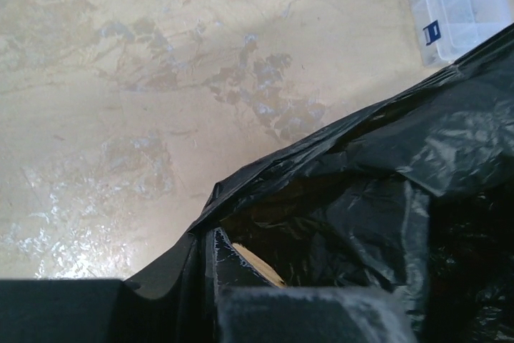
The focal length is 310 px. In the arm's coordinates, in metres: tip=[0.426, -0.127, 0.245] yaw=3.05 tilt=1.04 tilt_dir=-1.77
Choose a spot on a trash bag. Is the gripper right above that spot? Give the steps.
Trash bag: at (435, 146)
Going straight down, the gripper lands at: (181, 229)
Gap right in the image ≈ 0.090 m
Gap up in the image ≈ 0.031 m
Image right, in the arm's axes = (cos(yaw), sin(yaw)) = (cos(3.05), sin(3.05)) = (-0.996, 0.091)
Image up, in the arm's axes = (-sin(yaw), cos(yaw)) = (-0.091, -0.996)
Move = gap right · image right + gap up · image up = 0.090 · (-0.996, 0.091) + 0.031 · (-0.091, -0.996) = (-0.092, -0.023) m
Goal = tip + move = (0.426, -0.127) + (-0.092, -0.023) = (0.334, -0.150) m
Distance to move = √((-0.092)² + (-0.023)²) = 0.095 m
Lined up (within 0.02 m)? 0.095 ≥ 0.02, so no
